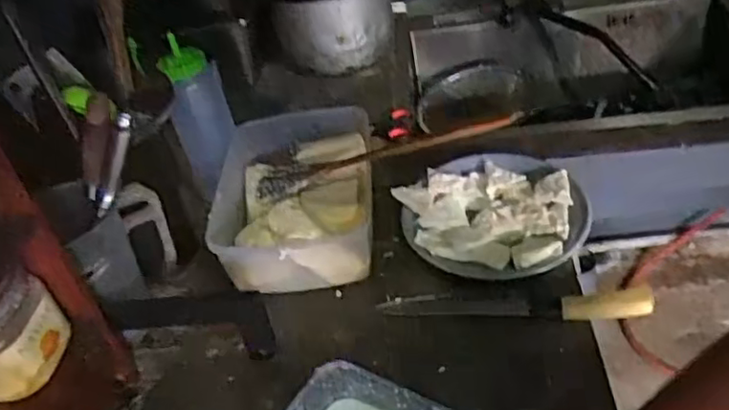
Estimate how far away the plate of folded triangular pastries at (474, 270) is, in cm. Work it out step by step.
Edge pixels: (399, 218), (592, 218)
True size ≈ 23.6 cm
Apparent size = 592 − 399 = 193 px
Focal length ≈ 640 px
Depth = focal length × true size ÷ apparent size = 640 × 23.6 ÷ 193 = 78.3 cm
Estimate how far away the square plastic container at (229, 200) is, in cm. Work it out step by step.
Edge pixels: (292, 112), (292, 292)
True size ≈ 23.2 cm
Apparent size = 292 − 112 = 180 px
Depth = focal length × true size ÷ apparent size = 640 × 23.2 ÷ 180 = 82.5 cm
